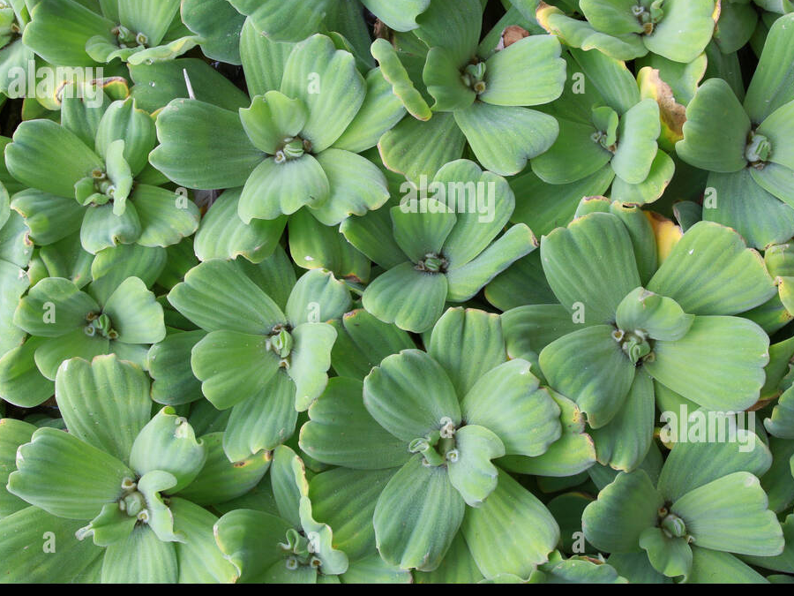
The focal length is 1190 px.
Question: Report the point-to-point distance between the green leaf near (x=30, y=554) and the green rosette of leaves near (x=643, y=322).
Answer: around 25.5 centimetres

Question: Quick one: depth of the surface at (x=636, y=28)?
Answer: around 48.1 centimetres

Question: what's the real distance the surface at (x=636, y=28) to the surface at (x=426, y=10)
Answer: around 8.5 centimetres

